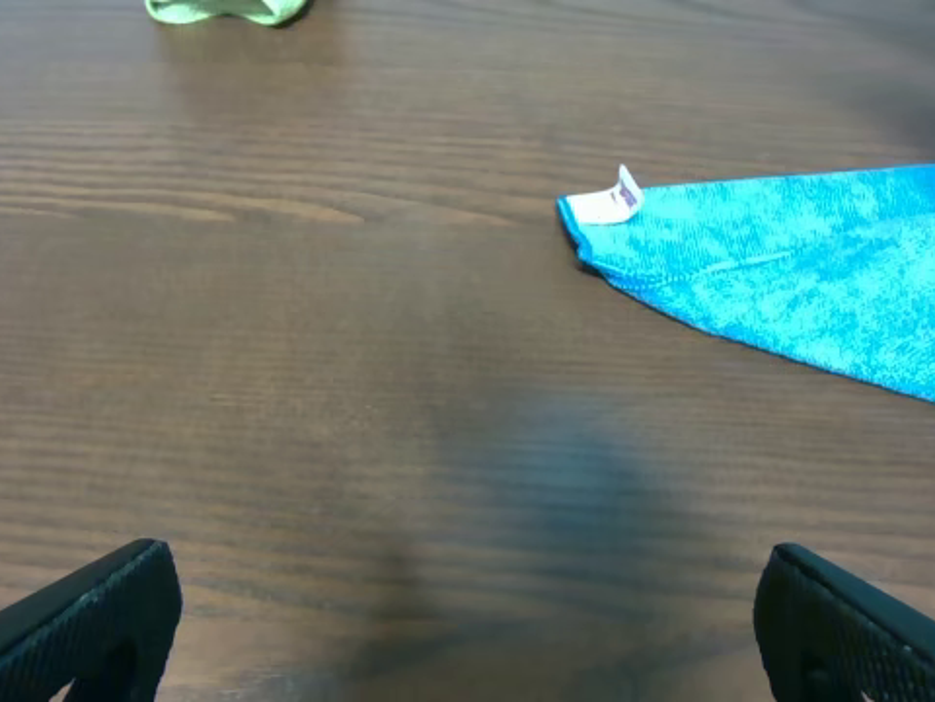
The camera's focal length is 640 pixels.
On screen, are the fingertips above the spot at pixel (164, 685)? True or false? True
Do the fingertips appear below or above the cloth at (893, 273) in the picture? Below
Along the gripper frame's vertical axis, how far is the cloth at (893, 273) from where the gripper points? Down: 22 mm
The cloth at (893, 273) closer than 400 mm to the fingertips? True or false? True
